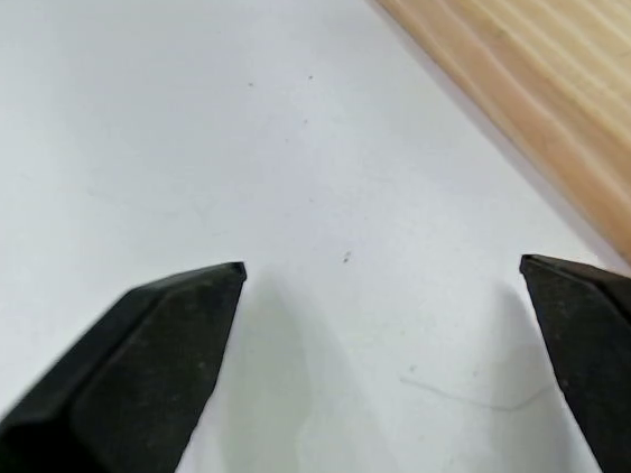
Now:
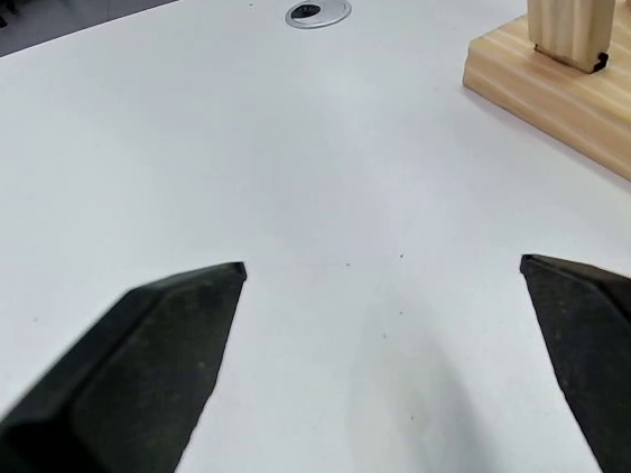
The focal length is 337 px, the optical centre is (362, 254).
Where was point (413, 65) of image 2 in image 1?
out of view
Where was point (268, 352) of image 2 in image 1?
[176, 171]
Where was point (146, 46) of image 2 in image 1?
out of view
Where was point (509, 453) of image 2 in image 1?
[426, 240]
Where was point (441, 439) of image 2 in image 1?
[360, 234]
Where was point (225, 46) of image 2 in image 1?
out of view
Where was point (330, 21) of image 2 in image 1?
out of view
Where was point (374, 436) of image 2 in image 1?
[292, 235]
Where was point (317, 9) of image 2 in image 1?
out of view
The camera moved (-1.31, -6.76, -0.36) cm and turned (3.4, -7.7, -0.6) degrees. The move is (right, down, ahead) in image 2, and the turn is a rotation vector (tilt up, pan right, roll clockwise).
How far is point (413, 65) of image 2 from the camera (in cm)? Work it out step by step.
Same point in image 1: out of view, so can't triangulate
Depth by eye ≈ 26.7 cm
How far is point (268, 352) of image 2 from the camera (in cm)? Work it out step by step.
Same point in image 1: (176, 171)
Lens distortion: small
With the camera's turn undone = (176, 171) rotated by (-3.4, 7.7, 0.6) degrees = (234, 195)
Parallax in y = 195 − 352 = -157 px
Pixels from centre = 195 − 254 = -59 px
Depth = (focal length × move down − pixels from centre × move ahead) / parallax = (337 × (-6.76) − (-59) × (-0.36)) / (-157) = (-2278.12 − 21.24) / (-157) = -2299.36 / (-157) = 14.6 cm
